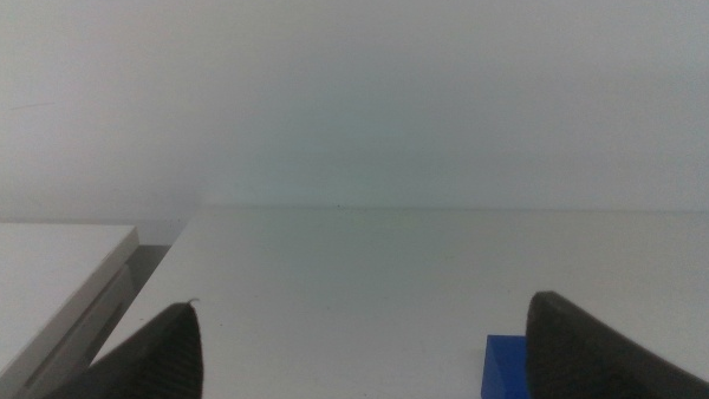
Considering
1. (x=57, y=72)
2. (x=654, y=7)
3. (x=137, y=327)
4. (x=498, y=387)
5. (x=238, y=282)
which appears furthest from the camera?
(x=57, y=72)

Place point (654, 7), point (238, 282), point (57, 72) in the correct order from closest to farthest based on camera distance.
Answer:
point (238, 282) < point (654, 7) < point (57, 72)

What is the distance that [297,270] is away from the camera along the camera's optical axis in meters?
0.52

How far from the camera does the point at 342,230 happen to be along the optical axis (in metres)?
0.59

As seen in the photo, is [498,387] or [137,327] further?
[137,327]

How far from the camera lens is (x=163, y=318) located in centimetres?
10.7

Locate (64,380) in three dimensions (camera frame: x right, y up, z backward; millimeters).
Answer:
(-244, -153, -448)

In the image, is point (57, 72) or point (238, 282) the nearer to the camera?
point (238, 282)

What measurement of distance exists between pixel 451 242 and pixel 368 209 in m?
0.12

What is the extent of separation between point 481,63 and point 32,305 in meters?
0.49

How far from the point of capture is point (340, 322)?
0.44m

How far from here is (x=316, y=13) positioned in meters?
0.56

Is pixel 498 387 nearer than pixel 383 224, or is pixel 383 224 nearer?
pixel 498 387

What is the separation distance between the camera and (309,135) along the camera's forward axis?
61.6 cm

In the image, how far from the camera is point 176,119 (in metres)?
0.61

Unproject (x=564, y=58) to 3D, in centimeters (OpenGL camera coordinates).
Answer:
(22.3, 15.1, -57.7)

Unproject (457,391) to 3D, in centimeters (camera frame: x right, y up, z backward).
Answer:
(7.1, -13.3, -37.3)

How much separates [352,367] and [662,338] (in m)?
0.25

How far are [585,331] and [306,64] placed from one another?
525 millimetres

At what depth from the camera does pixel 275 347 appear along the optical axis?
415 millimetres

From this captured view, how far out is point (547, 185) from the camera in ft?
2.09

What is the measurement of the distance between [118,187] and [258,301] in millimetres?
289

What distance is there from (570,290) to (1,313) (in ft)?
1.62
